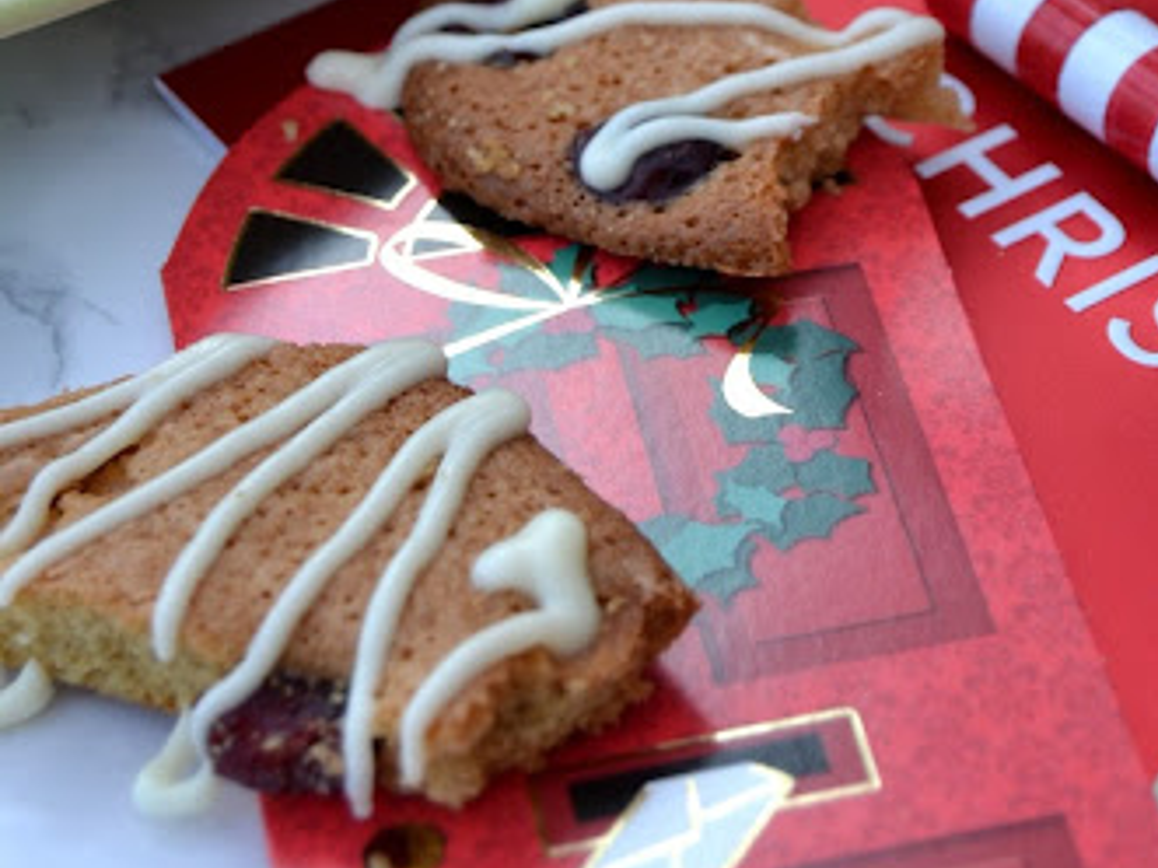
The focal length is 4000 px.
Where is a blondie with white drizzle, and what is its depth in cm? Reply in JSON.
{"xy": [645, 89], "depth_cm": 42.7}
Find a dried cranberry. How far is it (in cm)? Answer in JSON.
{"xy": [659, 169], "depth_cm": 42.0}
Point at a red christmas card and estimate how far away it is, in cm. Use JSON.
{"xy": [774, 796], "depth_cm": 37.4}
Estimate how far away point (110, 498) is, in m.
0.393
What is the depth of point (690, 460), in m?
0.402
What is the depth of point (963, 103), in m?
0.438
